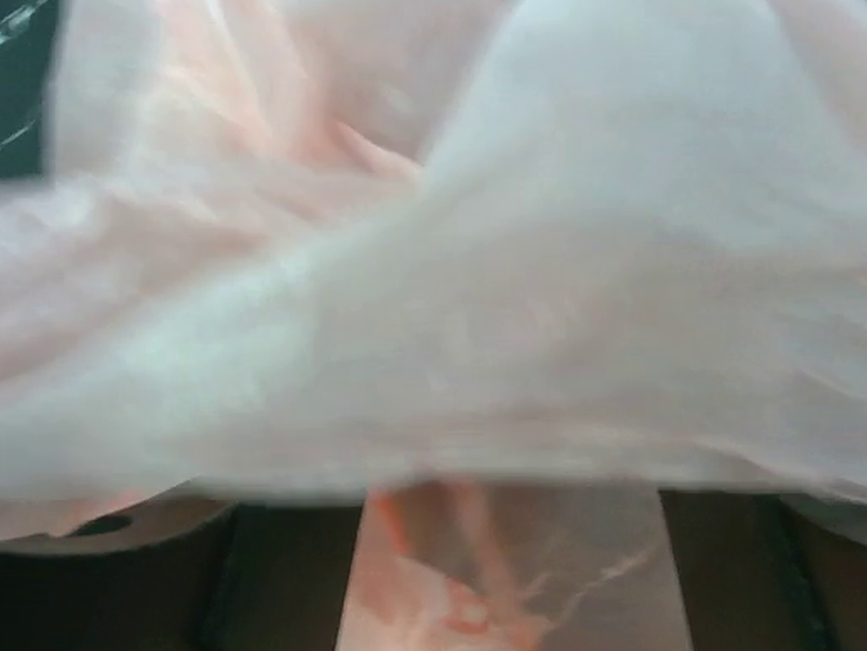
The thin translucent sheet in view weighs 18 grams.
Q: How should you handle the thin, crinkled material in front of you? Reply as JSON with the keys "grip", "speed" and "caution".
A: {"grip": "pinch a gathered fold gently", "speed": "slow", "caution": "it looks thin and may tear or snag, so avoid pulling hard"}
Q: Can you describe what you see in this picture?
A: A thin, pale, translucent sheet with pinkish-orange tints fills most of this blurry close-up, with dark gripper parts along the bottom edge.
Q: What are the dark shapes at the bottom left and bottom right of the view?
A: They look like parts of my own gripper.
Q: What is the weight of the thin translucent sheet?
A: The thin translucent sheet weighs 18 grams.
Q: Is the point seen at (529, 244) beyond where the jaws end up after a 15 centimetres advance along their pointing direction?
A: No
